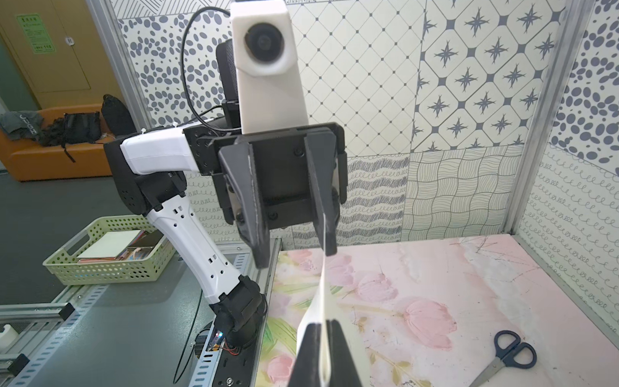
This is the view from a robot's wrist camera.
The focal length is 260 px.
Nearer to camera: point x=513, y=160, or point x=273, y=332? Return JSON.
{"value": "point x=273, y=332"}
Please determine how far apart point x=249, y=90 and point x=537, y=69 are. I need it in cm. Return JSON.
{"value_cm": 75.8}
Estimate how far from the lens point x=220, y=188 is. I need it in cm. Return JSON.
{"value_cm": 20.1}
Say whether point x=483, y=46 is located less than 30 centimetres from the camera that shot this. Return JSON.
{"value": false}
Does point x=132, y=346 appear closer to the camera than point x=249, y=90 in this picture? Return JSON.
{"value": false}
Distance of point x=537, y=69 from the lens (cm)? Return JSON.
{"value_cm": 59.6}
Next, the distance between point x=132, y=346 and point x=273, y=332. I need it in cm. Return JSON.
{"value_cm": 31.5}
